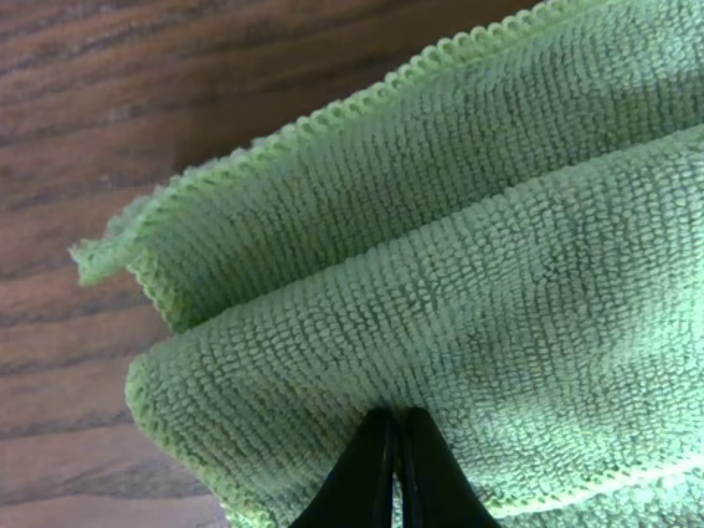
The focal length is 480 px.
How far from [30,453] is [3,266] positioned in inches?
1.59

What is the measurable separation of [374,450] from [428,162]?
0.048m

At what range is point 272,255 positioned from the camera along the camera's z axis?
0.288 feet

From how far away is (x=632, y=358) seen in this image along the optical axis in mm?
80

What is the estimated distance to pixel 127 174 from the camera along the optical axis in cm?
9.1

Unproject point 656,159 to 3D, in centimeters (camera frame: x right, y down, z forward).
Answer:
(4.9, -1.7, 7.3)

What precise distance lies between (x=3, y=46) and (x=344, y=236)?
68 mm

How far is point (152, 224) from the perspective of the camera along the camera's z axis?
0.088 metres

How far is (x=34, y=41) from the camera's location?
88 mm

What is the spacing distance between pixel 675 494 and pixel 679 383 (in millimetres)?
26

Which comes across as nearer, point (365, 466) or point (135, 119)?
point (365, 466)

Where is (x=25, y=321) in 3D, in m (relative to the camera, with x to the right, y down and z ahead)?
(-0.064, 0.011, 0.099)

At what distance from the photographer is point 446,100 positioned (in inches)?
3.14

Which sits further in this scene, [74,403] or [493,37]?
[74,403]

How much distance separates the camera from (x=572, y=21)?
0.077 m

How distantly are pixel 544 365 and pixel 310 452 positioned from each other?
0.148 feet

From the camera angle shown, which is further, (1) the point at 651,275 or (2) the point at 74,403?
(2) the point at 74,403

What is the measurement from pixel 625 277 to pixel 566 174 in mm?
20

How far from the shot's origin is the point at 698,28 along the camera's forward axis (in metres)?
0.074

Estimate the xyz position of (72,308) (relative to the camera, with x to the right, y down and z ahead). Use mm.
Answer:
(-54, 9, 98)

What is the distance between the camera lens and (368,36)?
3.23 inches
